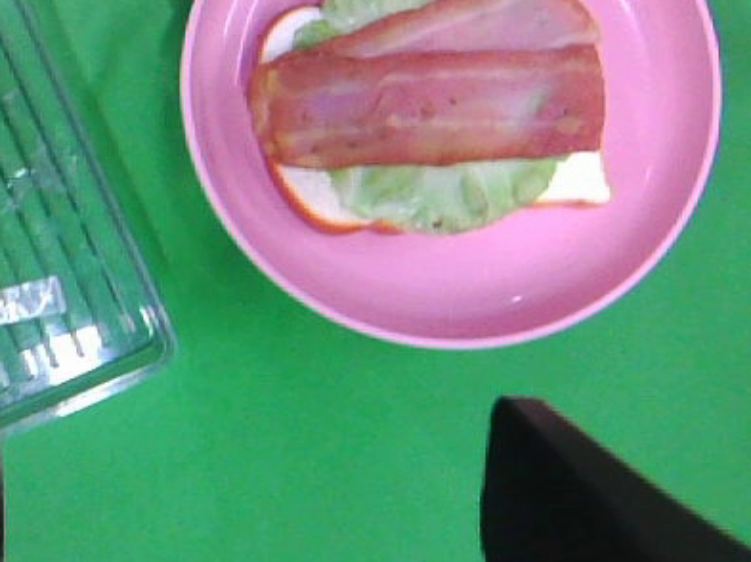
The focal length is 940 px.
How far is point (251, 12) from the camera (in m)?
0.383
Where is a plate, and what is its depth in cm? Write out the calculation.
Location: (524, 278)
Opposite edges: (182, 85), (719, 85)
Size in pixels = 719 - 182 = 537 px
True size: about 20.9 cm
Distance from the camera = focal length * true size / size in pixels = 940 * 20.9 / 537 = 36.6 cm
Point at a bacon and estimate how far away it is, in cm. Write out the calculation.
Location: (448, 106)
Opposite edges: (251, 109), (602, 104)
Size in pixels = sqrt((602 - 251)^2 + (109 - 104)^2) = 351 px
True size: about 13.5 cm
Distance from the camera = focal length * true size / size in pixels = 940 * 13.5 / 351 = 36.2 cm
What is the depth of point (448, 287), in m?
0.384
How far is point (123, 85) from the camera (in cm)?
39.1
